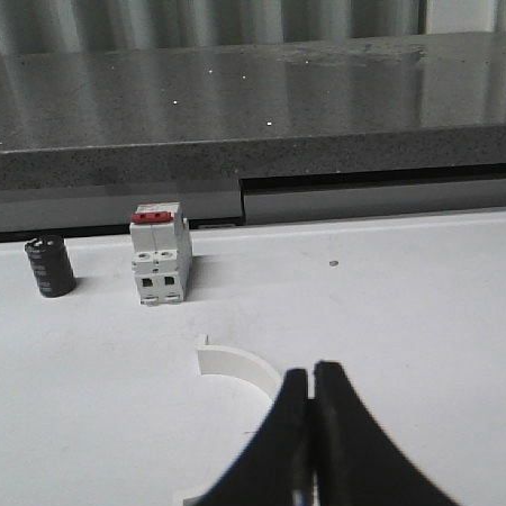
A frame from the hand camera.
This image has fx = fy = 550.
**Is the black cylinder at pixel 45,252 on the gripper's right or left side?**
Left.

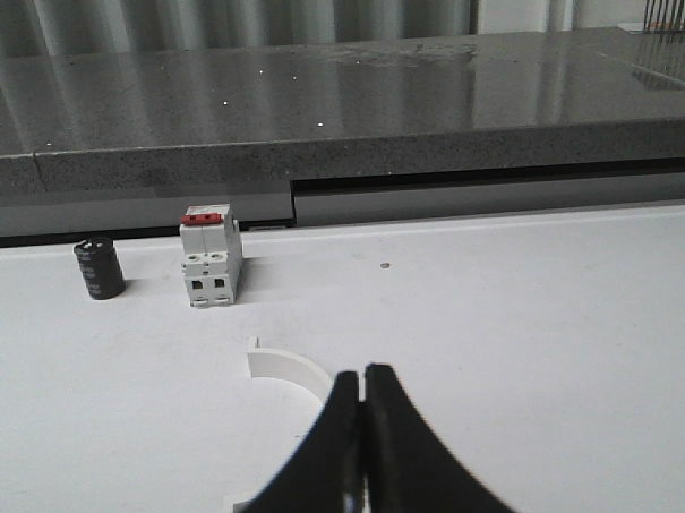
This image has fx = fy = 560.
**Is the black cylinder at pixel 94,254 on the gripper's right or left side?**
Left.

